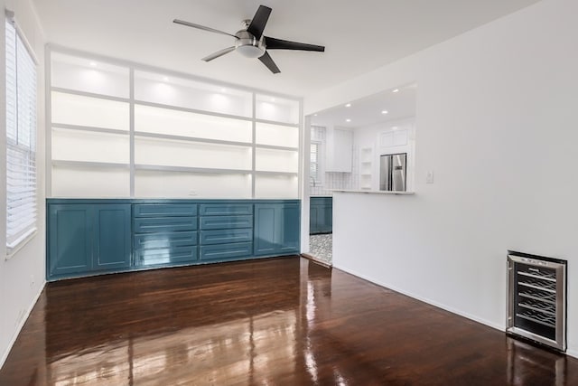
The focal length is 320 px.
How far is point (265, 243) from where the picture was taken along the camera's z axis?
5125 millimetres

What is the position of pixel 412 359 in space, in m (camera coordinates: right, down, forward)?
(0.83, 1.12, 2.13)

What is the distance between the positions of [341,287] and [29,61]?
3768mm

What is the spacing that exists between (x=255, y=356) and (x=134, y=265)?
274cm

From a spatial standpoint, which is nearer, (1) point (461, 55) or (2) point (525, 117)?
(2) point (525, 117)

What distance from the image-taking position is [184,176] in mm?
4805

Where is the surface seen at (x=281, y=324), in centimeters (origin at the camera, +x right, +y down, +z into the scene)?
(-6, 109, 261)

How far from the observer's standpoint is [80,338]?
2.34 metres

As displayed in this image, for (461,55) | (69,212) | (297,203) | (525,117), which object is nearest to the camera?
(525,117)

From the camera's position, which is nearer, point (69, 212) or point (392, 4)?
point (392, 4)

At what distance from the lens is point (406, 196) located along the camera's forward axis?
3.50 metres

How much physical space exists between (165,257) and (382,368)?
10.8 ft

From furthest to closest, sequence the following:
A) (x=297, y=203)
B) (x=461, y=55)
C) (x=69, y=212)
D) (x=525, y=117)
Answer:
(x=297, y=203) → (x=69, y=212) → (x=461, y=55) → (x=525, y=117)

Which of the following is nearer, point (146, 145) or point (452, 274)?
point (452, 274)

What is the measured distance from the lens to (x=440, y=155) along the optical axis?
10.4ft

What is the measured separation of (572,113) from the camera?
7.39ft

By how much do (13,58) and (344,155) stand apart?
682 cm

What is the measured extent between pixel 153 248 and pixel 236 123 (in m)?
2.31

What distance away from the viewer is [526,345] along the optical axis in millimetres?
2363

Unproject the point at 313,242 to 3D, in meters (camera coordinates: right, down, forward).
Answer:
(0.52, 1.04, 6.62)

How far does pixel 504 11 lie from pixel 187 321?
3.68 metres

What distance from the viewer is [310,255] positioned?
17.2ft

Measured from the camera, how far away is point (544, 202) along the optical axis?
2393 mm
